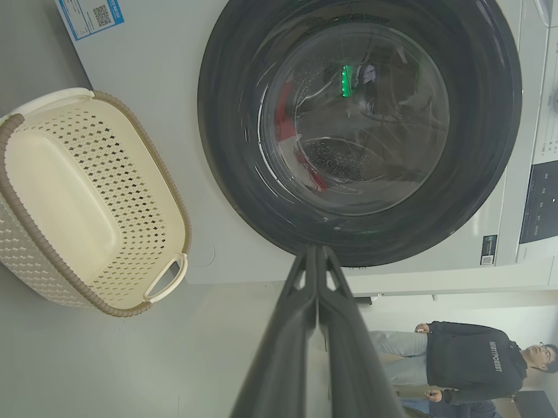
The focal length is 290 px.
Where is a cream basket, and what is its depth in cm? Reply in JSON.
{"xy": [61, 192], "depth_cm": 42.1}
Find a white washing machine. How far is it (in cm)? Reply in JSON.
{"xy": [366, 125], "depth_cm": 46.8}
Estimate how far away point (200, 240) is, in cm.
57.0
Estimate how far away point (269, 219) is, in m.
0.48
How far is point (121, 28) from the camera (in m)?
0.40
